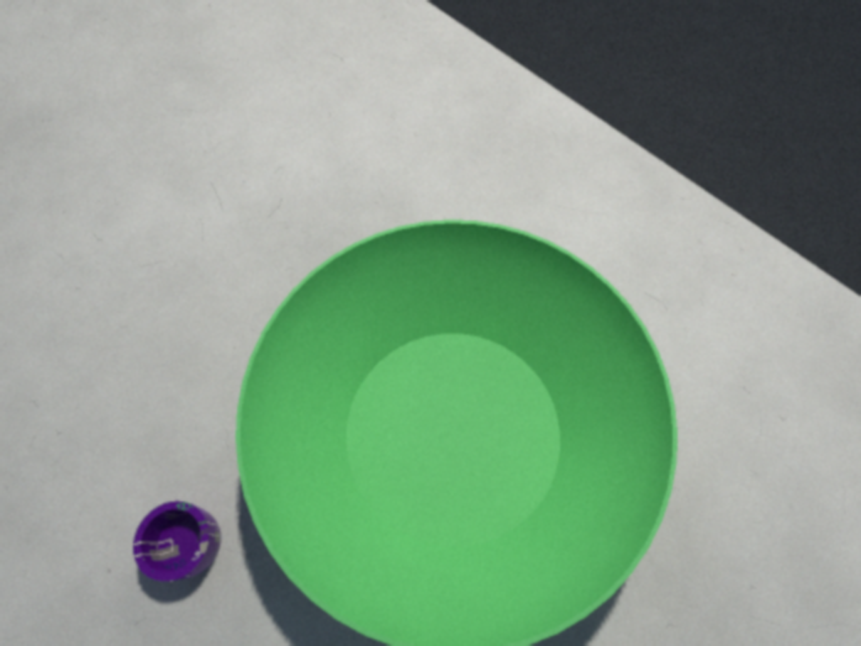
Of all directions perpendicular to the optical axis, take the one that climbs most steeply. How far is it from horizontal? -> 23 deg
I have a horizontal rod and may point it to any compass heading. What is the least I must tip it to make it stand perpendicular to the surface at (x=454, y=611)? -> 36 deg
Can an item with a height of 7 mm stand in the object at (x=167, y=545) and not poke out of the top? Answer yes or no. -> Yes
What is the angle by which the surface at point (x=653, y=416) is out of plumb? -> 27 deg
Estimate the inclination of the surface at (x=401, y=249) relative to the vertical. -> 28 deg
